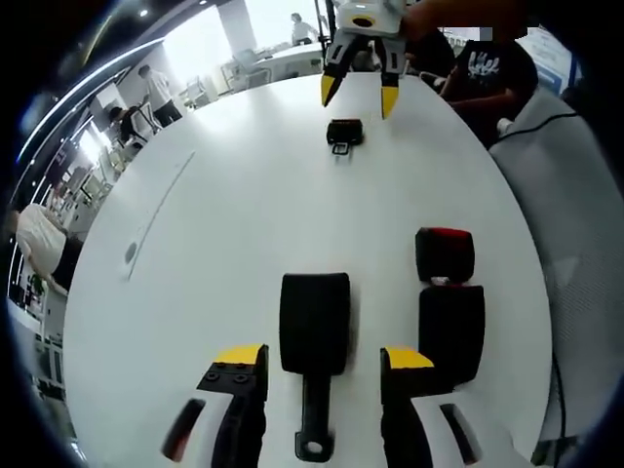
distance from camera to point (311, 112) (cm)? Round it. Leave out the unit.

34

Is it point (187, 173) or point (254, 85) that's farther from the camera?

point (254, 85)

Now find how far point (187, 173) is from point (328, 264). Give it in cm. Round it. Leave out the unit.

33

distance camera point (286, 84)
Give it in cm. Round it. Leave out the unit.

49

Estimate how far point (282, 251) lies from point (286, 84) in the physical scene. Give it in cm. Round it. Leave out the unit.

60

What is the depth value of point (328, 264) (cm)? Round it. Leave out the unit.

18

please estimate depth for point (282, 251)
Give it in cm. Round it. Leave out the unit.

20

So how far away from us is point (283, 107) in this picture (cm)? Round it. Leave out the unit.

37

